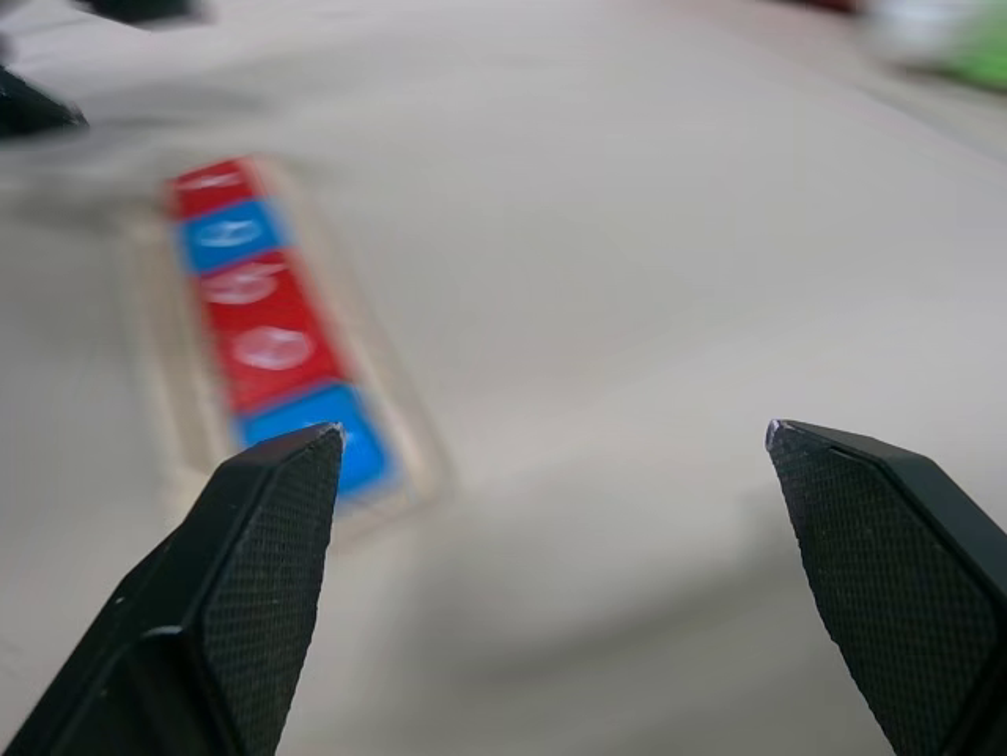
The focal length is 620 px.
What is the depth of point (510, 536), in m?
0.135
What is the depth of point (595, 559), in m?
0.127
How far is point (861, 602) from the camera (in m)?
0.076
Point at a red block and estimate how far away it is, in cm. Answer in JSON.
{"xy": [271, 339], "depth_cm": 17.8}
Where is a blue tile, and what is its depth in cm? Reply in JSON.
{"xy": [222, 237], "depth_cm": 20.9}
